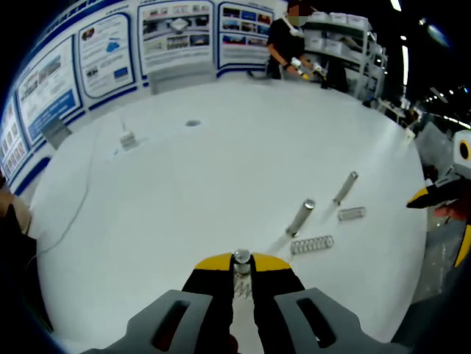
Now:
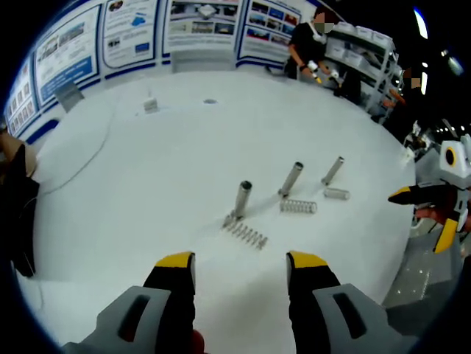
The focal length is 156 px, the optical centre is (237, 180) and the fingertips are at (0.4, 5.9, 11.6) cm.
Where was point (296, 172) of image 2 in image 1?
[306, 212]
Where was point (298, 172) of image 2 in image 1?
[308, 212]
